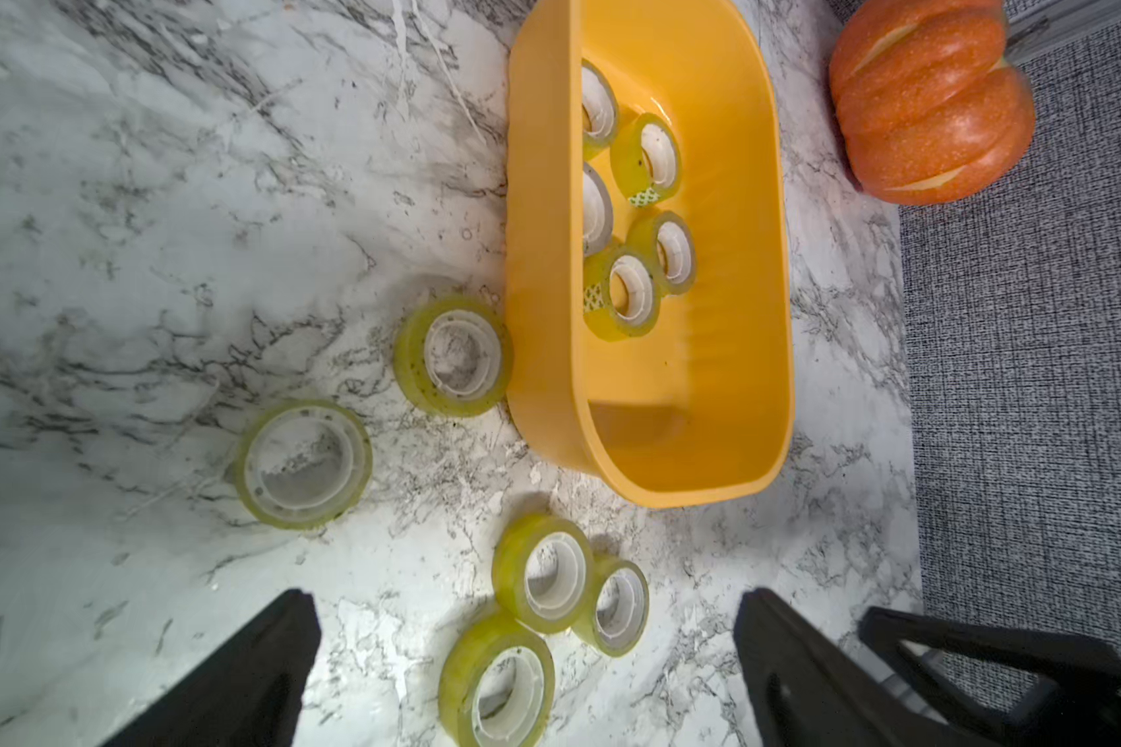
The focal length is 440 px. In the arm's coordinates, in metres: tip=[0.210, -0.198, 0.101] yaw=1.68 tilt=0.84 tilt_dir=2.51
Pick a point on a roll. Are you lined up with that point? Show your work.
Roll: pixel (454, 349)
Going straight down, the gripper lands at: (374, 525)
Gap right in the image ~ 0.028 m
Gap up in the image ~ 0.063 m
Image right, in the arm's axes = (cos(yaw), sin(yaw)) = (cos(1.68), sin(1.68)) = (-0.109, 0.994)
Image up, in the arm's axes = (-sin(yaw), cos(yaw)) = (-0.994, -0.109)
Move = gap right * image right + gap up * image up = 0.028 * (-0.109, 0.994) + 0.063 * (-0.994, -0.109) = (-0.066, 0.021) m
New position = tip + move = (0.210, -0.198) + (-0.066, 0.021) = (0.144, -0.177) m
Distance to move = sqrt((-0.066)**2 + 0.021**2) = 0.069 m
Lined up (within 0.02 m)? 0.069 >= 0.02, so no
